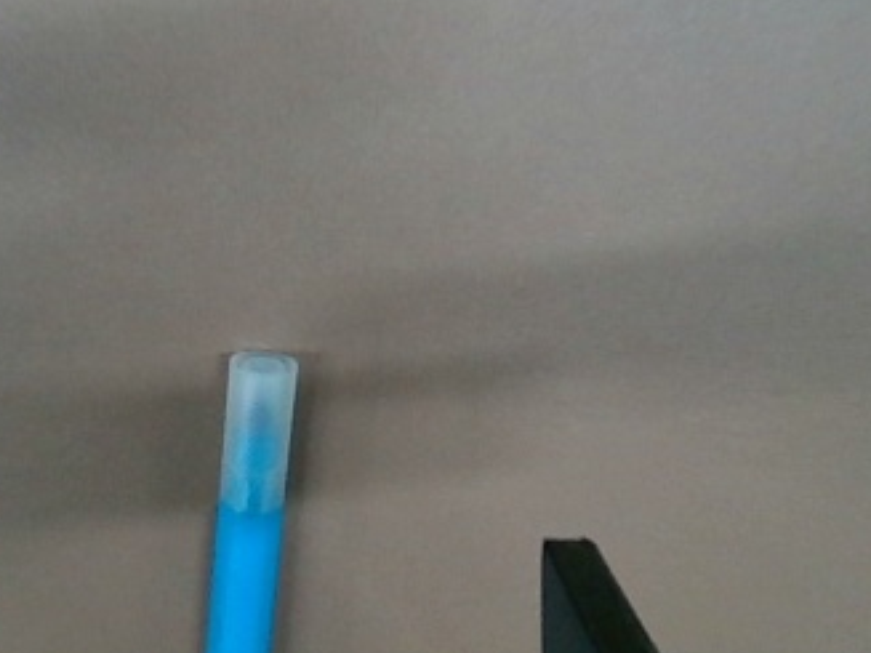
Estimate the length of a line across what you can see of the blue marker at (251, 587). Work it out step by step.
Actual size ≈ 1.7 cm
Opposite edges: (208, 584), (277, 590)
Size in pixels = sqrt((277 - 208)^2 + (590 - 584)^2) = 69 px
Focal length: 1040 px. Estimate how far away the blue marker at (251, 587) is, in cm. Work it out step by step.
Depth = focal length * actual size / size in pixels = 1040 * 1.7 / 69 = 25.6 cm
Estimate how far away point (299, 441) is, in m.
0.246
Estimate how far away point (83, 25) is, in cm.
22.5
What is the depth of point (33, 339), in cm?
24.2
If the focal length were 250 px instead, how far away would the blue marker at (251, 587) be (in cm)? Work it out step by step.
Depth = focal length * actual size / size in pixels = 250 * 1.7 / 69 = 6.2 cm
